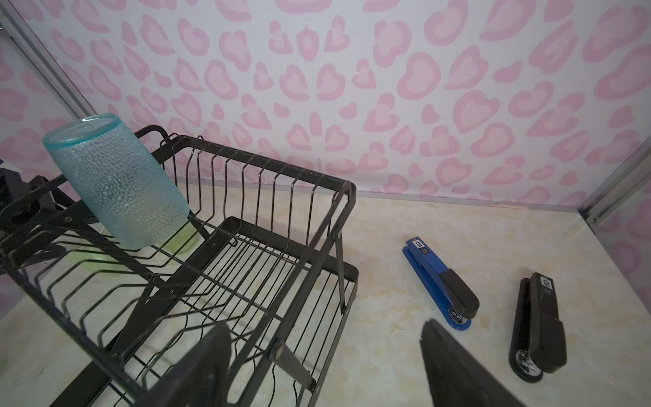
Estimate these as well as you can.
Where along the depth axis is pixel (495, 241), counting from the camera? Approximately 44.9 cm.
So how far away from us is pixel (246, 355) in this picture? It's 11.6 cm away.
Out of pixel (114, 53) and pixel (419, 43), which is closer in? Looks like pixel (419, 43).
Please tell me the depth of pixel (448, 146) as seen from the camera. 47.2 cm or so.
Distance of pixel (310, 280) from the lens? Its depth is about 17.0 cm.
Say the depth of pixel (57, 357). Its depth is about 37.9 cm.
